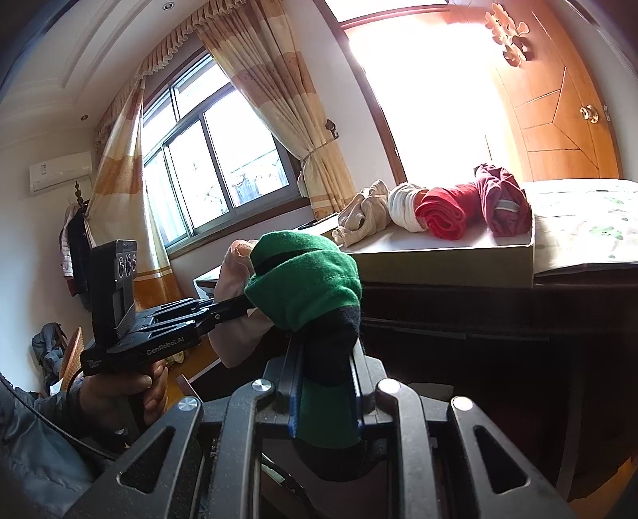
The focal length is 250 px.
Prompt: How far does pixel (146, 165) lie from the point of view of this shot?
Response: It's 1808 millimeters away.

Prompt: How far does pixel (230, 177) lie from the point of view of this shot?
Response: It's 1673 millimeters away.

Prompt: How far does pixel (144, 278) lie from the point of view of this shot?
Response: It's 1674 millimeters away.

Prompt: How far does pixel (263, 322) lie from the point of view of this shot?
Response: It's 245 millimeters away.

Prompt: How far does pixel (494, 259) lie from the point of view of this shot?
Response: It's 136 millimeters away.

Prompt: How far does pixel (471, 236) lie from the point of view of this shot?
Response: It's 246 millimeters away.

